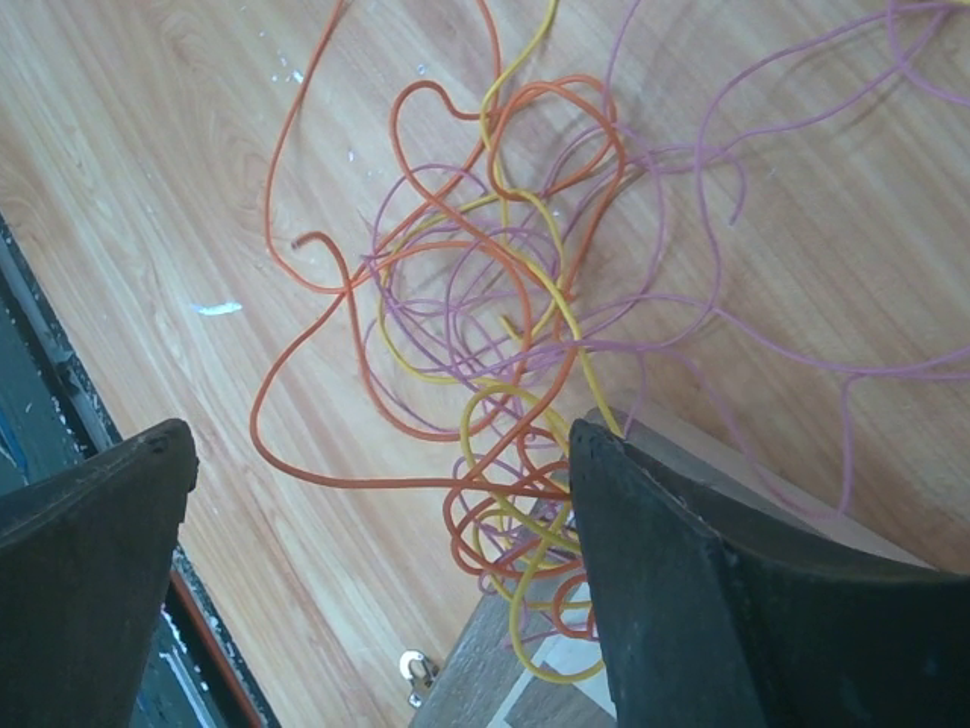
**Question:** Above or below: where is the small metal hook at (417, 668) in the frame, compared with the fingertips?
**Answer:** below

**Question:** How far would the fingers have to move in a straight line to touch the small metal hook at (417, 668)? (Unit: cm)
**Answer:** 15.9 cm

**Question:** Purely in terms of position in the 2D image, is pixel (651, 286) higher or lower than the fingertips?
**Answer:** higher

